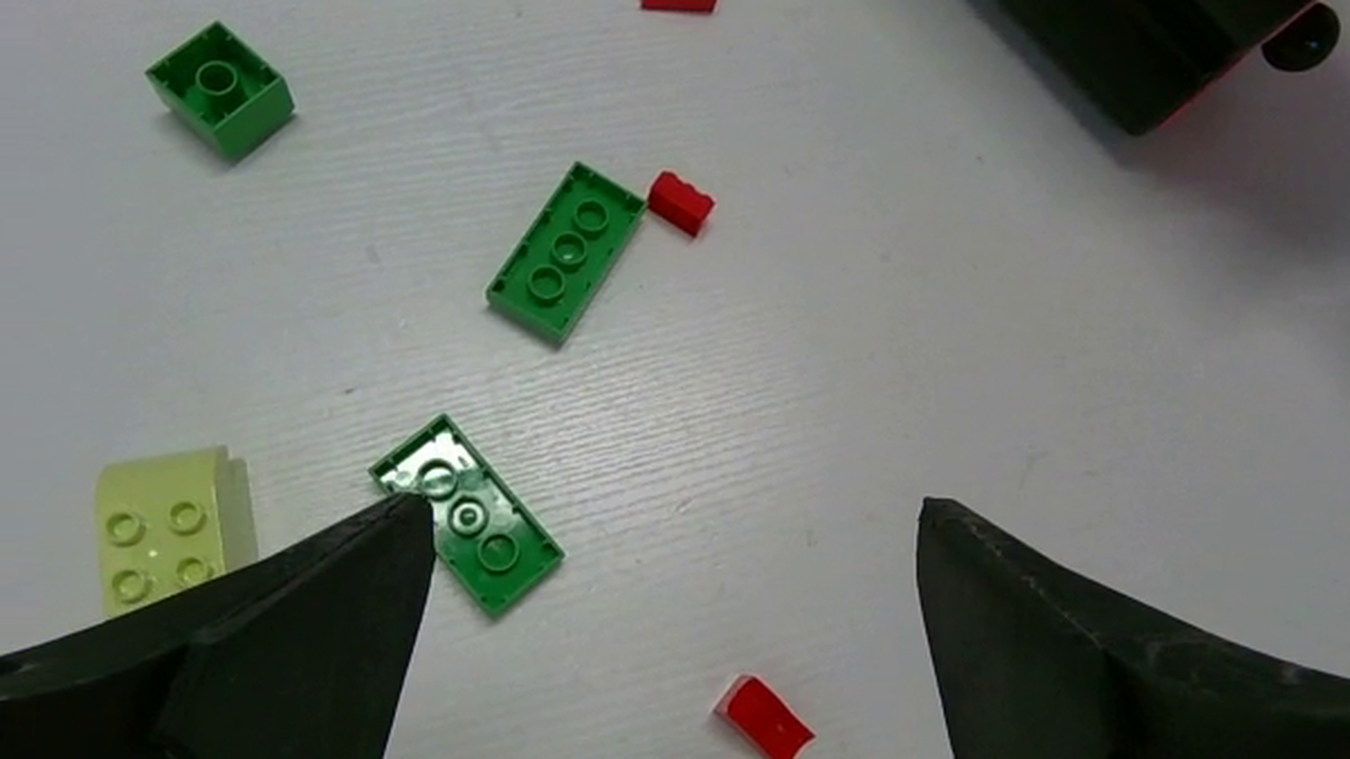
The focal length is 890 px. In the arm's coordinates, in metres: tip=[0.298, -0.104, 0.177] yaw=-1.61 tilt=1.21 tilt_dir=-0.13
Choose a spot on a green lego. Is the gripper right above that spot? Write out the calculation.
Green lego: at (490, 542)
Going straight down, the gripper lands at: (577, 610)
Gap right in the picture ≈ -0.031 m
Gap up in the picture ≈ 0.022 m
Picture right, in the arm's axes = (cos(yaw), sin(yaw)) = (cos(-1.61), sin(-1.61)) = (-0.039, -0.999)
Picture up, in the arm's axes = (-sin(yaw), cos(yaw)) = (0.999, -0.039)
Move = gap right × picture right + gap up × picture up = -0.031 × (-0.039, -0.999) + 0.022 × (0.999, -0.039) = (0.023, 0.030) m
Target = tip + move = (0.298, -0.104) + (0.023, 0.030) = (0.321, -0.074) m
Length of the move = √(0.023² + 0.030²) = 0.038 m
Lined up (within 0.02 m)? 0.038 ≥ 0.02, so no
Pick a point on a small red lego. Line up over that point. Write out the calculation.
Small red lego: at (751, 706)
Going straight down, the gripper lands at: (577, 610)
Gap right in the picture ≈ 0.058 m
Gap up in the picture ≈ -0.031 m
Picture right, in the arm's axes = (cos(yaw), sin(yaw)) = (cos(-1.61), sin(-1.61)) = (-0.039, -0.999)
Picture up, in the arm's axes = (-sin(yaw), cos(yaw)) = (0.999, -0.039)
Move = gap right × picture right + gap up × picture up = 0.058 × (-0.039, -0.999) + (-0.031) × (0.999, -0.039) = (-0.033, -0.057) m
Target = tip + move = (0.298, -0.104) + (-0.033, -0.057) = (0.265, -0.161) m
Length of the move = √((-0.033)² + (-0.057)²) = 0.066 m
Lined up already (within 0.02 m)? 0.066 ≥ 0.02, so no
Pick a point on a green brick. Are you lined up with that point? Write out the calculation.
Green brick: at (216, 84)
Going straight down, the gripper lands at: (577, 610)
Gap right in the picture ≈ -0.139 m
Gap up in the picture ≈ 0.177 m
Picture right, in the arm's axes = (cos(yaw), sin(yaw)) = (cos(-1.61), sin(-1.61)) = (-0.039, -0.999)
Picture up, in the arm's axes = (-sin(yaw), cos(yaw)) = (0.999, -0.039)
Move = gap right × picture right + gap up × picture up = -0.139 × (-0.039, -0.999) + 0.177 × (0.999, -0.039) = (0.182, 0.132) m
Target = tip + move = (0.298, -0.104) + (0.182, 0.132) = (0.480, 0.028) m
Length of the move = √(0.182² + 0.132²) = 0.225 m
Lined up (within 0.02 m)? 0.225 ≥ 0.02, so no
